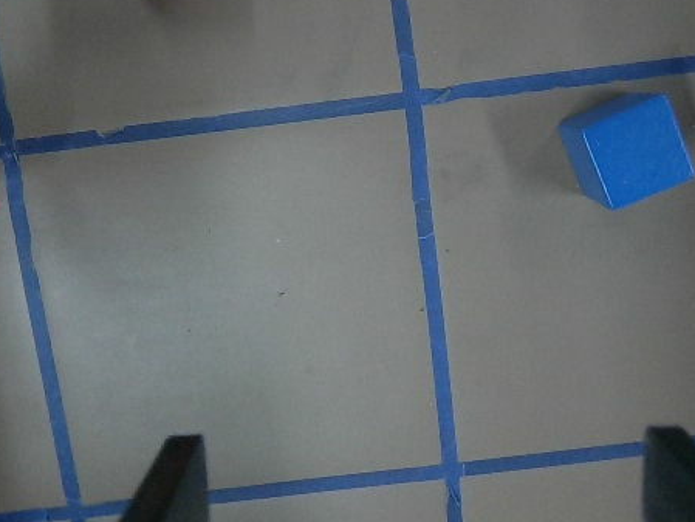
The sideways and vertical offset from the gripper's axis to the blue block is 12.6 centimetres to the right and 5.3 centimetres up.
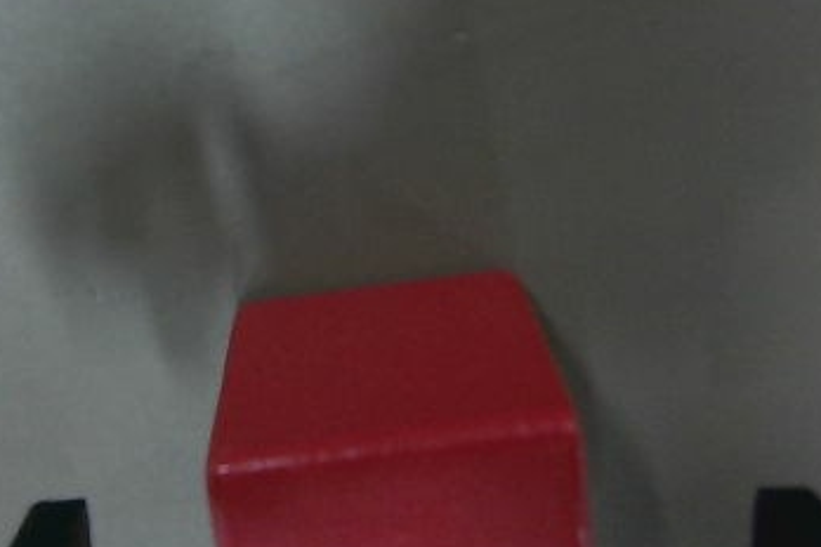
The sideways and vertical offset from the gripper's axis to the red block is 0.3 centimetres to the left and 1.4 centimetres up.
